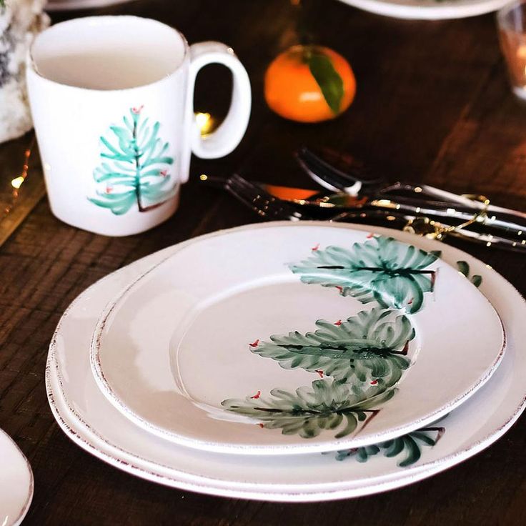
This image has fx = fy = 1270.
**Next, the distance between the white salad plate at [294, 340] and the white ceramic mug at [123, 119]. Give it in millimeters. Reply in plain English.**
The white salad plate at [294, 340] and the white ceramic mug at [123, 119] sit about 167 millimeters from each other.

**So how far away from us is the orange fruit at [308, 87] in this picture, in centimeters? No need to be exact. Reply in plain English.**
From the viewpoint of this photo, the orange fruit at [308, 87] is 87 centimeters away.

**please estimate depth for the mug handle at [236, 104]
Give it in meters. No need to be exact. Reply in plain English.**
Along the camera's viewing axis, the mug handle at [236, 104] is 0.80 meters out.

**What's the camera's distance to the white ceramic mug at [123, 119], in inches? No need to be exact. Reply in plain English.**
From where the picture was taken, the white ceramic mug at [123, 119] is about 28 inches away.

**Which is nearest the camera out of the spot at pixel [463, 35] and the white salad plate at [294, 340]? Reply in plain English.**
Looking at the spot at pixel [463, 35] and the white salad plate at [294, 340], what sits nearer the lens is the white salad plate at [294, 340].

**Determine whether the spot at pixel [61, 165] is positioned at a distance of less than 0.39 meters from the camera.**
No

